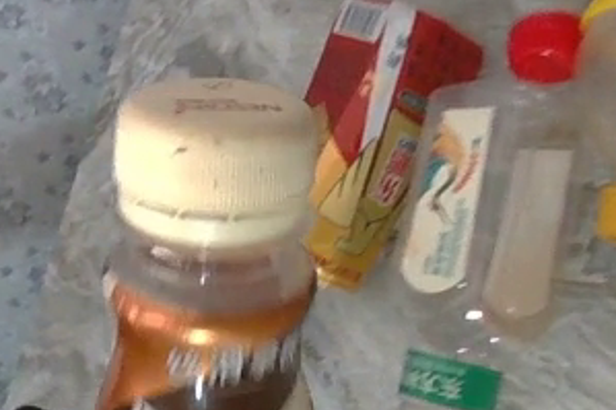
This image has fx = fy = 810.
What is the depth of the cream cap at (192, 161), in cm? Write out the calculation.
Actual size ≈ 3.2 cm
Opposite edges: (114, 161), (314, 161)
Size in pixels = 314 - 114 = 200 px
Depth = focal length × actual size / size in pixels = 810 × 3.2 / 200 = 13.0 cm
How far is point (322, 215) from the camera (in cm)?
38.6
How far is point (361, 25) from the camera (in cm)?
38.4
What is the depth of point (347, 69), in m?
0.384
